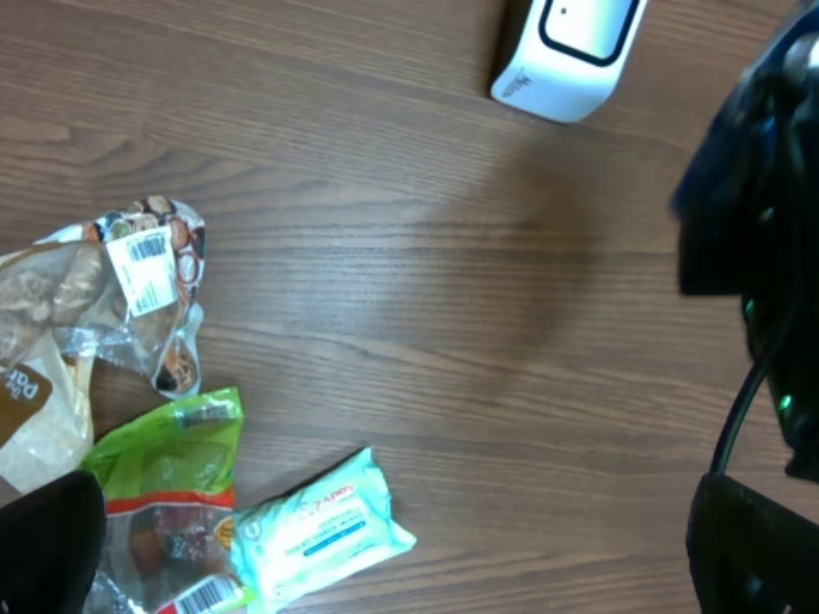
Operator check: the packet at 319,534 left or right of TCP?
left
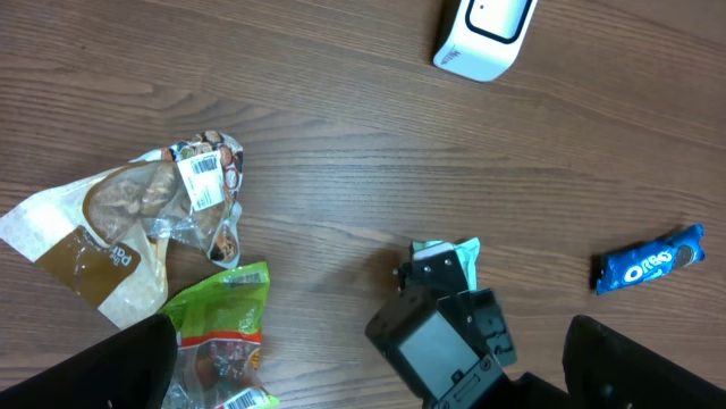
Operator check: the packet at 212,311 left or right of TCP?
left
